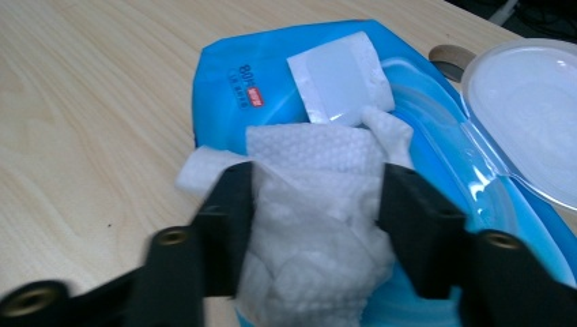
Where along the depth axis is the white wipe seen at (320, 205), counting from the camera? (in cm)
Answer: 8.9 centimeters
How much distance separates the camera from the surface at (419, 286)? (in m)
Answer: 0.071 meters
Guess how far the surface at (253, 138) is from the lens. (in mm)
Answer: 104 millimeters
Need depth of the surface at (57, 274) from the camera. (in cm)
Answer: 14.6 centimeters
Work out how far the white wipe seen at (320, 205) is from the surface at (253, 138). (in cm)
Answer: 3.4 centimeters
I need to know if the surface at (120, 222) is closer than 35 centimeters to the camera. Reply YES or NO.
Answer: YES
